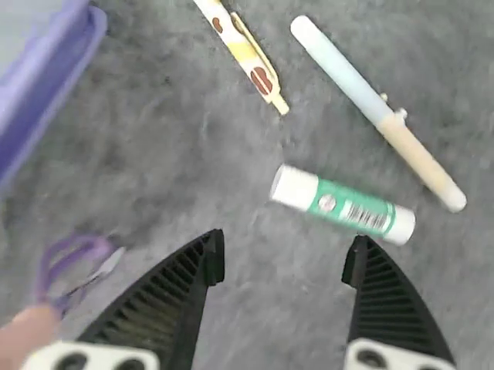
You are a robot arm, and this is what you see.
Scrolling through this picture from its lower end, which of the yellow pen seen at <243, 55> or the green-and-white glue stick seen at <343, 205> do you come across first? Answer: The green-and-white glue stick.
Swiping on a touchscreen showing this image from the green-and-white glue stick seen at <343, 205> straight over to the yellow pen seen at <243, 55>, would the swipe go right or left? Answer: Left.
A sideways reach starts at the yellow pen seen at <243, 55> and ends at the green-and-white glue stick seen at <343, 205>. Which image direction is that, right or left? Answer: Right.
